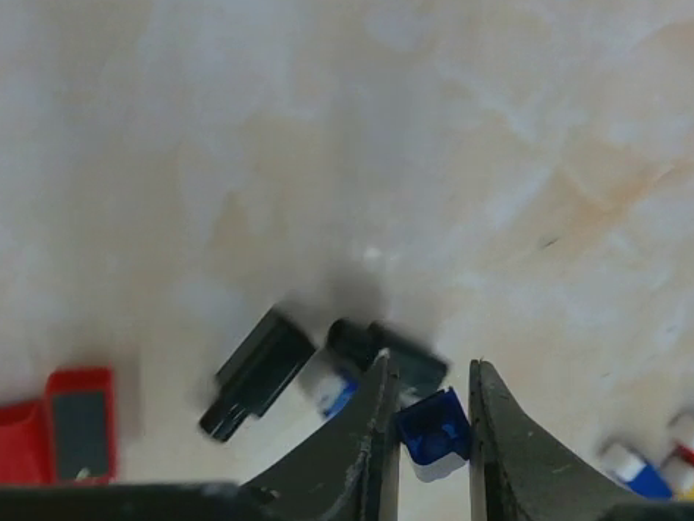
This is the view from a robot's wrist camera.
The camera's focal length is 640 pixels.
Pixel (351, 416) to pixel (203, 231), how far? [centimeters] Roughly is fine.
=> Around 7 centimeters.
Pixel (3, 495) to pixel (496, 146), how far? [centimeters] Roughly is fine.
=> Around 16 centimeters.
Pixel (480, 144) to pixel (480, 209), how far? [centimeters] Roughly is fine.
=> Around 2 centimeters.
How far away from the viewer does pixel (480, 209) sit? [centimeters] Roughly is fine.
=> That's 18 centimeters.
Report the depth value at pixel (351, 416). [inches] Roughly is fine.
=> Estimated at 4 inches.
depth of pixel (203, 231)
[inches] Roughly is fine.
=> About 6 inches.
